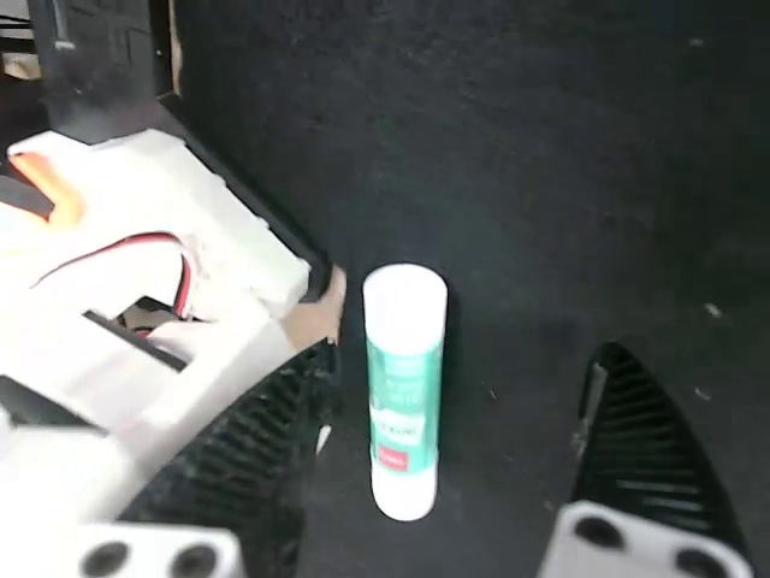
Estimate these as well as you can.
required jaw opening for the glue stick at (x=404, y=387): 2.0 cm.
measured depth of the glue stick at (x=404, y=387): 14.2 cm.
